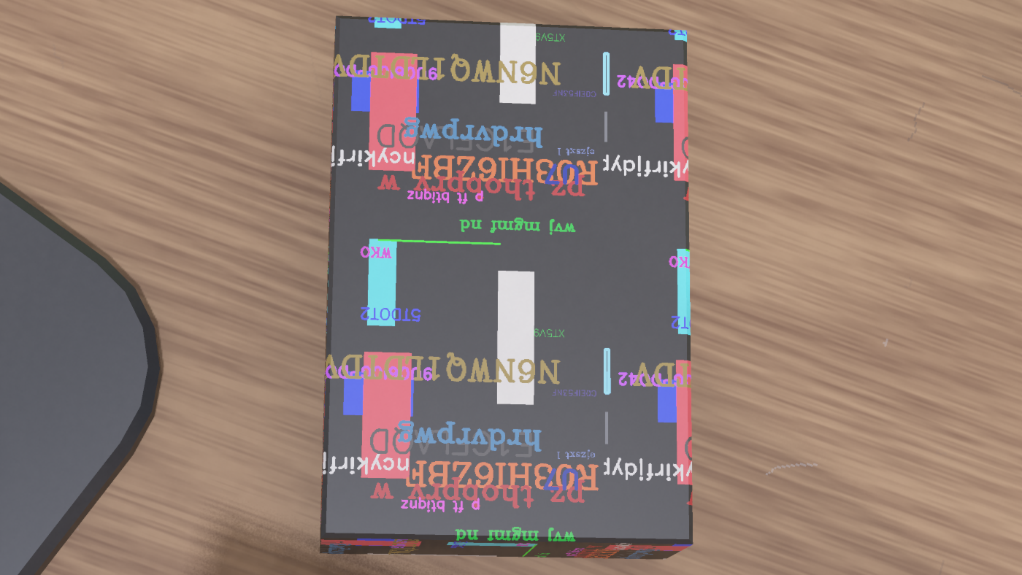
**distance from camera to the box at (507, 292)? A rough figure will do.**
36 cm

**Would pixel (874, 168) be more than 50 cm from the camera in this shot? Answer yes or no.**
No

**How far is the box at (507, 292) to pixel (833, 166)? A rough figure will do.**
8 cm

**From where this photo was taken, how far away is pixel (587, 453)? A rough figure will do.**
36 cm

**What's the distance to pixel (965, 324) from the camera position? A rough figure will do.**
40 cm

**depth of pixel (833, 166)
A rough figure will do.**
40 cm

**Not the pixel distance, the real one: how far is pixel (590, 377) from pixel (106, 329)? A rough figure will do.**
9 cm

